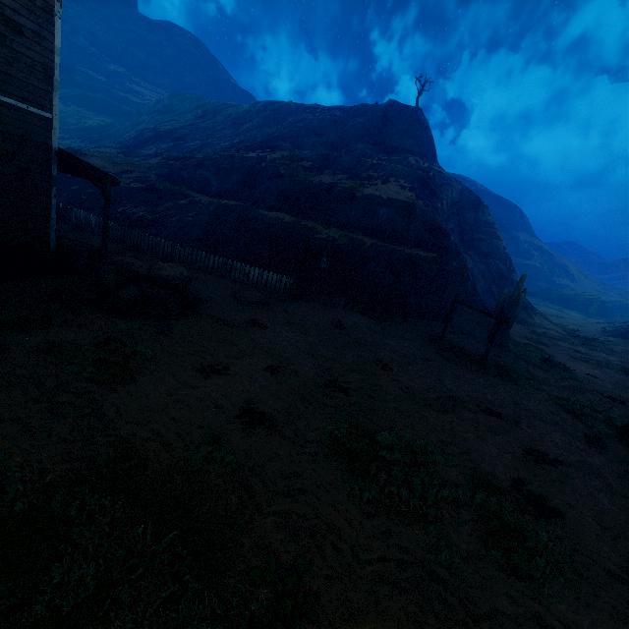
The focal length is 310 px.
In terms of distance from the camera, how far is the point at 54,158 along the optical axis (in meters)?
9.83

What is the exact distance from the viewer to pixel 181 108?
60656 millimetres

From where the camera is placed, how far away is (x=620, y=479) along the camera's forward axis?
7520mm

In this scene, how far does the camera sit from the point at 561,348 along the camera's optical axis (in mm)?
22078

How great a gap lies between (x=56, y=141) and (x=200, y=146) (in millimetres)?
32999

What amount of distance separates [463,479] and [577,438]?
18.1 ft

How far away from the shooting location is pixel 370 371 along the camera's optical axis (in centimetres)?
977

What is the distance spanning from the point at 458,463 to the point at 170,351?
7062 millimetres

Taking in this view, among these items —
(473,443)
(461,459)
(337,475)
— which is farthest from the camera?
(473,443)

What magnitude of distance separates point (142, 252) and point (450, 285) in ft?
60.4

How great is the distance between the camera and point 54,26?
884 cm

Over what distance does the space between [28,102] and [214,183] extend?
811 inches

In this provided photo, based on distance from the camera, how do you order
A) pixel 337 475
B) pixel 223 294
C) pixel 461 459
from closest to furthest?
pixel 337 475 → pixel 461 459 → pixel 223 294

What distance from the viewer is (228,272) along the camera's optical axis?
16172 millimetres

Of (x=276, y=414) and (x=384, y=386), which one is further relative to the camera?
(x=384, y=386)

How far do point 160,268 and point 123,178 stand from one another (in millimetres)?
21736

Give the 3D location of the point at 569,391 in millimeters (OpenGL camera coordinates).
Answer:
(10530, -3185, -12984)

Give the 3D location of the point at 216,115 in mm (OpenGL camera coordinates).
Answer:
(-16392, 33361, -52719)

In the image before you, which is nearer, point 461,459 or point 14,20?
point 461,459

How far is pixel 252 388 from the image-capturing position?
283 inches

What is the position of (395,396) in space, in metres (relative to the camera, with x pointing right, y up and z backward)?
(2.24, -2.26, -8.67)

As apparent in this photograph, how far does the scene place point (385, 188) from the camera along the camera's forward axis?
2517 cm

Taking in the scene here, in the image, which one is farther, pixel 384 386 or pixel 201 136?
pixel 201 136
